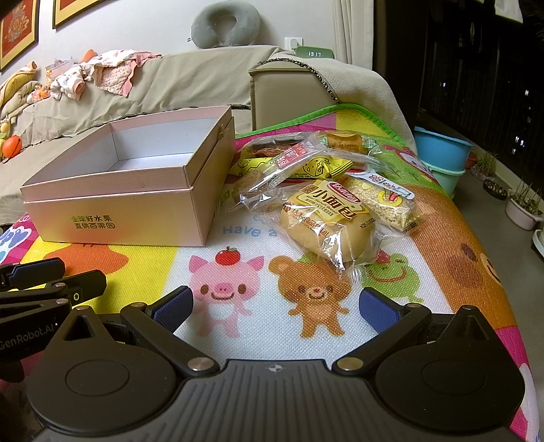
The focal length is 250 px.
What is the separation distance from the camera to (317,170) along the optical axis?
0.681 feet

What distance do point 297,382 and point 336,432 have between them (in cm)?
1.7

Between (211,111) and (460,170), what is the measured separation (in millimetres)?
1122

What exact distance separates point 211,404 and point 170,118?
0.336 meters

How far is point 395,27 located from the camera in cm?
51.4

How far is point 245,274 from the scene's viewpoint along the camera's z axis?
16.7 centimetres

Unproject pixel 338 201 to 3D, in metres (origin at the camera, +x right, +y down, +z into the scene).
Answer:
(0.043, -0.019, 0.168)

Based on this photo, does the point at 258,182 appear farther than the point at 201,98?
No

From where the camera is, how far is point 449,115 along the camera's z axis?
7.151 ft

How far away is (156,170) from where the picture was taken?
146 mm

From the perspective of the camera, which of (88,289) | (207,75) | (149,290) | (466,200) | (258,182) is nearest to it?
(88,289)

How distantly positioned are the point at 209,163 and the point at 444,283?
0.670ft

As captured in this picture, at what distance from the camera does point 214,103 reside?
3.005 ft

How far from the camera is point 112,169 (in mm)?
303

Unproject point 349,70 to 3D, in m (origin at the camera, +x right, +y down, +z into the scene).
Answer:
(0.126, -0.275, 0.362)

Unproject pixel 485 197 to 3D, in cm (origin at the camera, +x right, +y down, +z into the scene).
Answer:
(148.2, -22.6, 132.2)

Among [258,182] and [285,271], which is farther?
[258,182]

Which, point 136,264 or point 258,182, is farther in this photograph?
point 258,182

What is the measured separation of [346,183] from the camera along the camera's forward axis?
22.2 cm

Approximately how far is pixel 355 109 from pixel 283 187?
11.43 inches

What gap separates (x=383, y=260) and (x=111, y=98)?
1.275 m

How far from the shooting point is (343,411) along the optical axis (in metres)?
0.039

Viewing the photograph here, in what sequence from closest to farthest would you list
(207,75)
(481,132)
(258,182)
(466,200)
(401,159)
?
(258,182) < (401,159) < (207,75) < (466,200) < (481,132)
